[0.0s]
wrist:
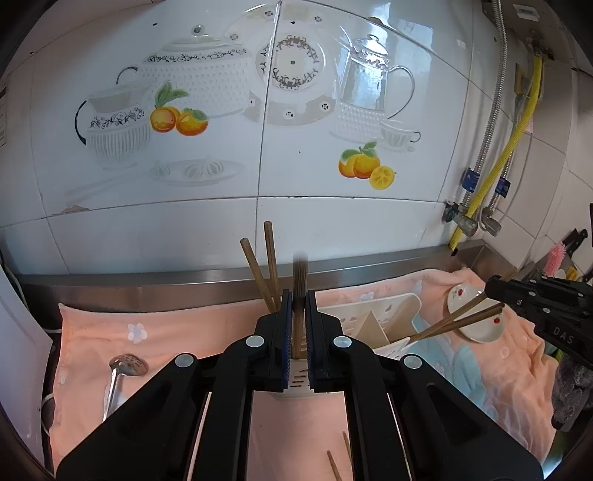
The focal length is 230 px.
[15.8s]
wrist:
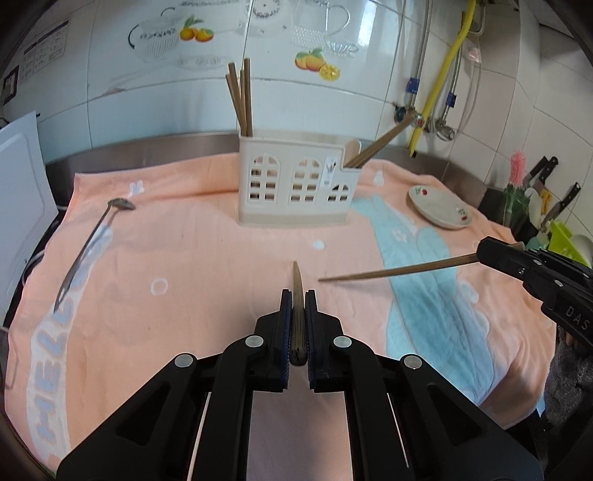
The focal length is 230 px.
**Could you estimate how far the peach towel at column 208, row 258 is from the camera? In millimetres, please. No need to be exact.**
288

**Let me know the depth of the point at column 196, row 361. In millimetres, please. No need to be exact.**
66

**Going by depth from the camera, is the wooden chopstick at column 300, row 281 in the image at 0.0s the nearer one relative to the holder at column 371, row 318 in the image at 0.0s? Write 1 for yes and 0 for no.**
1

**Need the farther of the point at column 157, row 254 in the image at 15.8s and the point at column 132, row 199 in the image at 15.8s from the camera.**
point at column 132, row 199 in the image at 15.8s

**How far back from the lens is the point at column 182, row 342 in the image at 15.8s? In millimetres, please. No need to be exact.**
193

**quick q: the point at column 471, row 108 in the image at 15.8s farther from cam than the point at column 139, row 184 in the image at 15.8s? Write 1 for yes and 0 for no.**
1

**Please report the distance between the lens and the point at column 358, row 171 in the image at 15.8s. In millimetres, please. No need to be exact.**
339

